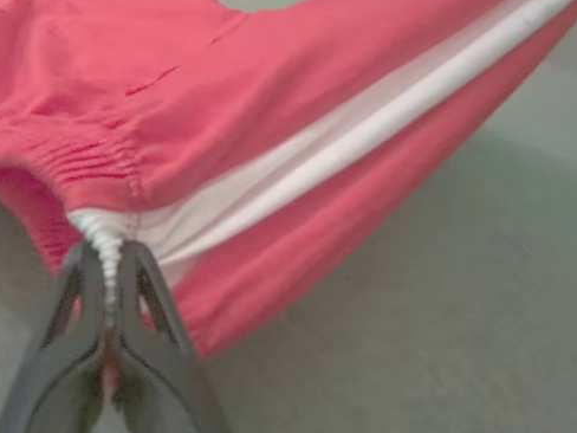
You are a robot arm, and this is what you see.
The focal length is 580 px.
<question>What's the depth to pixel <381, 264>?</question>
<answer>Pixel <381, 264> lies at roughly 23.4 cm from the camera.</answer>
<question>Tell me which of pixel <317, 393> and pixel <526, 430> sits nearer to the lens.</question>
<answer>Comparing pixel <317, 393> with pixel <526, 430>, the nearer to the camera is pixel <317, 393>.</answer>
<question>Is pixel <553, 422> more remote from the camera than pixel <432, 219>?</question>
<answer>no</answer>
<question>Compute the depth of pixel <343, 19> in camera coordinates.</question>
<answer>Pixel <343, 19> has a depth from the camera of 17.9 cm.</answer>
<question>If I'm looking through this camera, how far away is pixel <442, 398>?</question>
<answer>The range from the camera to pixel <442, 398> is 20.0 cm.</answer>
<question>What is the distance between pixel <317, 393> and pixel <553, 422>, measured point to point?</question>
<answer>The distance separating pixel <317, 393> and pixel <553, 422> is roughly 8.6 cm.</answer>
